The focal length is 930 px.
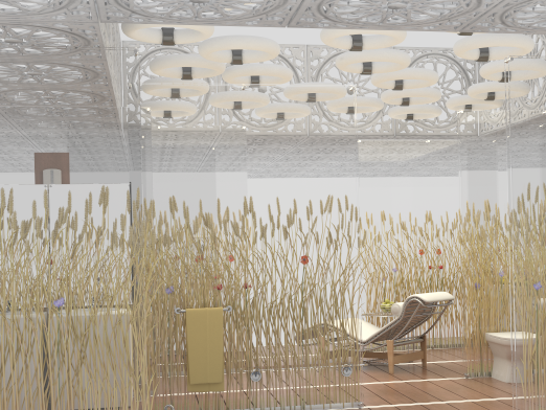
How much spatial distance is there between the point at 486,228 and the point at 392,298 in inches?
104

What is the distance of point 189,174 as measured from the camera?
730 cm

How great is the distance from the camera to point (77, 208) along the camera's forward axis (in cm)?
594

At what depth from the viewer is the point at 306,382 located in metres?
7.34

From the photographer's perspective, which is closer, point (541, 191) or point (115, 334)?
point (115, 334)

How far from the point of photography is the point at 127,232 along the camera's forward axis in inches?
235

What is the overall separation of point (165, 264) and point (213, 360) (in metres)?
0.83

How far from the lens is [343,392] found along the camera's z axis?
737 cm

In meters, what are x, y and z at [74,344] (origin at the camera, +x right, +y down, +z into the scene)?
(-1.24, 0.88, 5.90)

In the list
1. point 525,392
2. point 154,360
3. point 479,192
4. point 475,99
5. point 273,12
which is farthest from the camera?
point 475,99

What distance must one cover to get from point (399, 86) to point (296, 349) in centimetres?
378

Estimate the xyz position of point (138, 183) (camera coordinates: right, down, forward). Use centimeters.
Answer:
(-85, -13, 600)

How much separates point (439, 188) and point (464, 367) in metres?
3.13

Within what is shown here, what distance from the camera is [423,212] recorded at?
449 inches

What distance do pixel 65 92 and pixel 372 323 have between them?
623 centimetres

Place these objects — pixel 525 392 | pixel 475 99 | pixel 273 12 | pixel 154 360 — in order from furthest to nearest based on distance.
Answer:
pixel 475 99 → pixel 154 360 → pixel 525 392 → pixel 273 12

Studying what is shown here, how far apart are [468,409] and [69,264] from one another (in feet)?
10.8

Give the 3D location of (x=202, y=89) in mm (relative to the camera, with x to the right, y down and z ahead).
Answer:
(-544, -897, 7339)

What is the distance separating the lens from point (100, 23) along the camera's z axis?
6.50 metres

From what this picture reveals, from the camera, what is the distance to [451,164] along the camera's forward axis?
37.6 feet

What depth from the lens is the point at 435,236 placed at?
37.4 feet

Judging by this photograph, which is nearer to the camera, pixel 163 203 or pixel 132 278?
pixel 132 278

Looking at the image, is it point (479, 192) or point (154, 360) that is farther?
point (479, 192)
